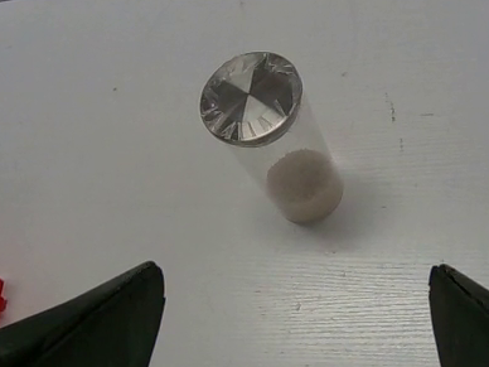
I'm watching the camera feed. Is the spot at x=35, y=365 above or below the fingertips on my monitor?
below
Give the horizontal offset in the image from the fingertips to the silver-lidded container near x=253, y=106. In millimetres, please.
34 millimetres to the left
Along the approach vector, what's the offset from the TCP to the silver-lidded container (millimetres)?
171 millimetres
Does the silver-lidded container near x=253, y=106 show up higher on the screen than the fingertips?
yes
